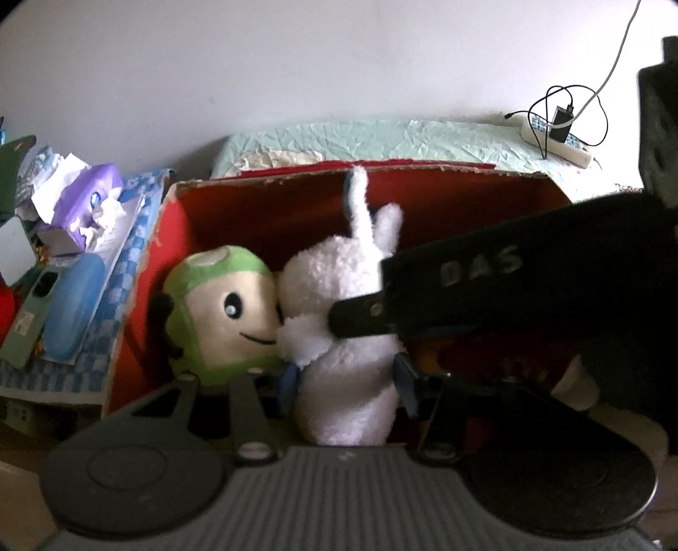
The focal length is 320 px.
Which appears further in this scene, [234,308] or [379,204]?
[379,204]

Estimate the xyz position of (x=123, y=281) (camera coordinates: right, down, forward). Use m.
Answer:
(-0.271, -0.002, 0.308)

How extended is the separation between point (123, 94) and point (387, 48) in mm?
479

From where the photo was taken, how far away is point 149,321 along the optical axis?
0.141 metres

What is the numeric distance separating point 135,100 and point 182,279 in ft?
1.690

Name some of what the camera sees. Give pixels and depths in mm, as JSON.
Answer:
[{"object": "green-capped plush", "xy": [220, 305], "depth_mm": 140}]

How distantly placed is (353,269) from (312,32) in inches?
18.35

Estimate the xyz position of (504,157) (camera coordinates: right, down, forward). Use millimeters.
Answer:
(266, -217, 469)

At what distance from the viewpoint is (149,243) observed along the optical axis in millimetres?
150

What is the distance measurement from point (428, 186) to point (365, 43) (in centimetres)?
39.2

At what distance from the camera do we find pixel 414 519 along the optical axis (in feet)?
0.135

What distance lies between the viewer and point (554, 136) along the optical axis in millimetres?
473

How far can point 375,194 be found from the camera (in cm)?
21.0

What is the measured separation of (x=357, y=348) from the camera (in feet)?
0.416

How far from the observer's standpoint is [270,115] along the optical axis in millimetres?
496

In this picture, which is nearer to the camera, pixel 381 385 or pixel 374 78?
pixel 381 385

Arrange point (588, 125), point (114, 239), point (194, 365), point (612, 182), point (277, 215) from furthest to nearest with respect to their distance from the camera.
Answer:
point (588, 125), point (612, 182), point (114, 239), point (277, 215), point (194, 365)

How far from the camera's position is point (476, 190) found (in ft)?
0.708
